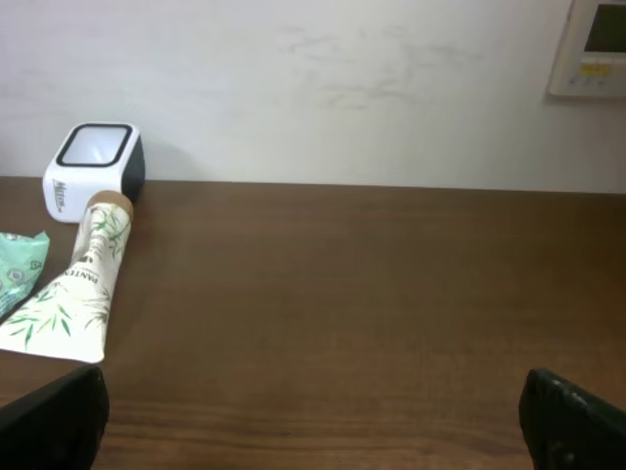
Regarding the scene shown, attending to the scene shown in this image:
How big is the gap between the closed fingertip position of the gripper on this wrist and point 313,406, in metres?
0.214

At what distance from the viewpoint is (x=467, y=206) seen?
23.01 inches

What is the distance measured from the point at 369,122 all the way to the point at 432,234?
0.185 m

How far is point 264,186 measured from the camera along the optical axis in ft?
2.040

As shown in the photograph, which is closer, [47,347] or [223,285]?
[47,347]

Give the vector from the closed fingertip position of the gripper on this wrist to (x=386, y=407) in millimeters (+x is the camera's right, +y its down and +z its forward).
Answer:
(51, 85, 198)

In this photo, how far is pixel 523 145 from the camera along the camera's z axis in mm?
605

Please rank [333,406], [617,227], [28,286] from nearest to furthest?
[333,406]
[28,286]
[617,227]

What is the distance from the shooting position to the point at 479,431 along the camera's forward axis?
0.917 feet

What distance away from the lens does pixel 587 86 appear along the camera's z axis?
0.556 metres

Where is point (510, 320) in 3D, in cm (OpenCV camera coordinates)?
(17.8, 7.7, 38.0)

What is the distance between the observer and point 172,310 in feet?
1.230

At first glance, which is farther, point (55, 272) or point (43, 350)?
point (55, 272)

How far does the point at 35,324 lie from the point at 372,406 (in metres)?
0.250

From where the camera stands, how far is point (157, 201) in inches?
22.28

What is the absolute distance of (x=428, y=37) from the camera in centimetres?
53.4

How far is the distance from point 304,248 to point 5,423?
0.408 metres

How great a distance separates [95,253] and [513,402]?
0.355 metres

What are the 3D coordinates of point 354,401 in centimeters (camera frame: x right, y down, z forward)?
(2.9, 11.6, 29.6)

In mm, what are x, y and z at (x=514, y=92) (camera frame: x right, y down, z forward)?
(272, -193, 568)

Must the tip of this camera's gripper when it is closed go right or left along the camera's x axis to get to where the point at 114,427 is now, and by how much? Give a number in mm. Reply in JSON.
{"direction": "left", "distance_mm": 128}

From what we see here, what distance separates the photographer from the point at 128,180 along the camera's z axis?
1.695ft

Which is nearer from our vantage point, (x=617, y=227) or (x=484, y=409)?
(x=484, y=409)

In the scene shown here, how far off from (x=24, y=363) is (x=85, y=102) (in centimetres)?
38.9

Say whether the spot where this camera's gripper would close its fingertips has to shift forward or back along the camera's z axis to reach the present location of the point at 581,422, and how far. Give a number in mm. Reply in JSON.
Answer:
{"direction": "back", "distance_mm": 20}

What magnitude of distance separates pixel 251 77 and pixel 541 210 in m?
0.437

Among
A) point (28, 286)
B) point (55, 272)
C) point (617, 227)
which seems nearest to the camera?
point (28, 286)
